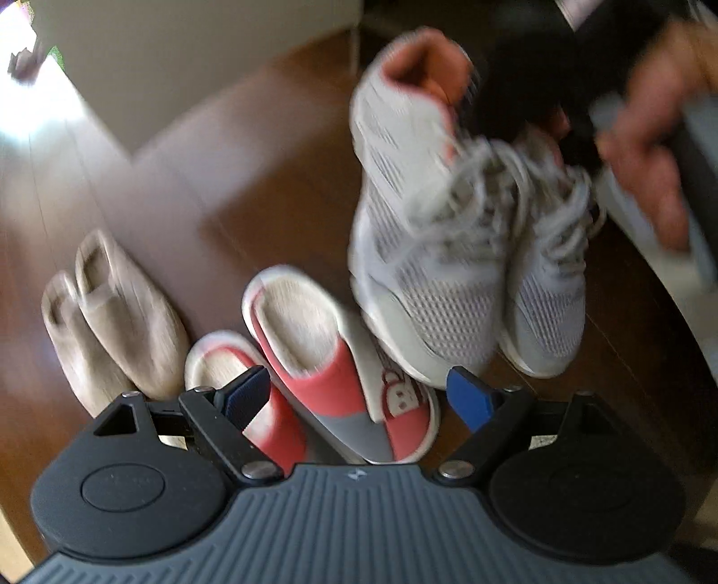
point <254, 103> observed depth: 52.7 centimetres
point <487, 541> observed depth: 4.2 centimetres
point <125, 159> observed depth: 50.4 centimetres
point <267, 357> observed depth: 38.7 centimetres
point <227, 462> observed depth: 6.4 centimetres
point <398, 387> observed depth: 35.6 centimetres
